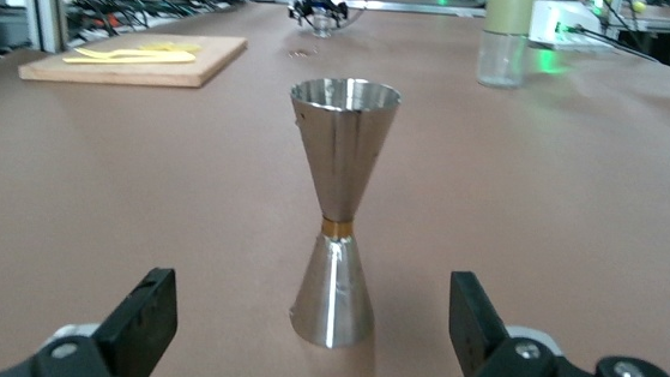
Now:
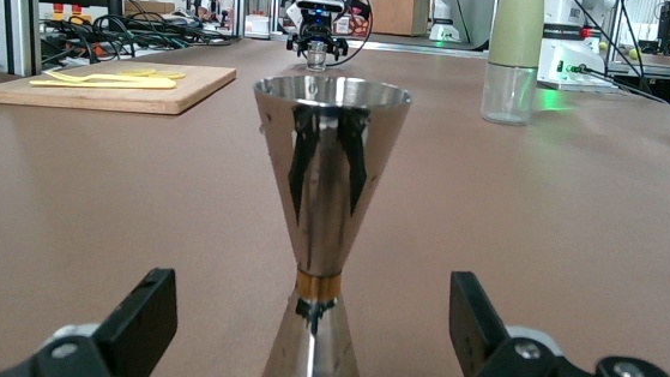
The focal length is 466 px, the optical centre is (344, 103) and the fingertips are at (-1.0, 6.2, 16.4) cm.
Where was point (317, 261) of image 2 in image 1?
[336, 211]
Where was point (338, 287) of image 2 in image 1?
[351, 229]
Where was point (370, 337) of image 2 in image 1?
[377, 267]
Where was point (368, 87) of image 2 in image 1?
[370, 87]
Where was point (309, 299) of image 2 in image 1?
[332, 237]
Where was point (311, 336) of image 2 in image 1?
[333, 262]
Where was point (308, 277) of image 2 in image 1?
[330, 222]
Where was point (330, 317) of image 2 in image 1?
[346, 250]
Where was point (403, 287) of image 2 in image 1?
[404, 232]
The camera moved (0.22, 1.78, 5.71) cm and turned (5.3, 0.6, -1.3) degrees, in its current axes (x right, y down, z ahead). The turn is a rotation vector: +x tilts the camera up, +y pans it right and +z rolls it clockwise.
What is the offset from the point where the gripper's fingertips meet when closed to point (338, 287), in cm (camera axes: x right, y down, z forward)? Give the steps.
Match in image 1: (351, 229)
Lens distortion: small, but the point shifts too little to triangulate reliably
Depth by eye ~ 15.3 cm
Right of the camera = (x - centre x) * depth / focal length = (338 - 344) * 15.3 / 466 = -0.2 cm
Down from the camera = (y - centre y) * depth / focal length = (287 - 103) * 15.3 / 466 = 6.0 cm
Offset = (right, down, depth) - fingertips = (-0.2, 6.0, 15.3) - (-1.0, 6.2, 16.4) = (0.8, -0.2, -1.1) cm
Between the fingers? yes
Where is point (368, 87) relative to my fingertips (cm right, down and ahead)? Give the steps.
Match in image 1: (370, 87)
Lens distortion: small
Without the rotation = (370, 87) rotated by (-5.3, -0.6, 1.3) degrees = (365, 131)
Parallax in y = 131 - 87 = 44 px
Pixels from centre = 131 - 103 = 28 px
Depth = (focal length * move down - pixels from centre * move ahead) / parallax = (466 * 1.78 - 28 * 5.71) / 44 = (829.48 - 159.88) / 44 = 669.6 / 44 = 15.2 cm
Right of the camera = (x - centre x) * depth / focal length = (368 - 344) * 15.2 / 466 = 0.8 cm
Down from the camera = (y - centre y) * depth / focal length = (87 - 103) * 15.2 / 466 = -0.5 cm
Offset = (right, down, depth) - fingertips = (0.8, -0.5, 15.2) - (-1.0, 6.2, 16.4) = (1.8, -6.7, -1.2) cm
Between the fingers? no
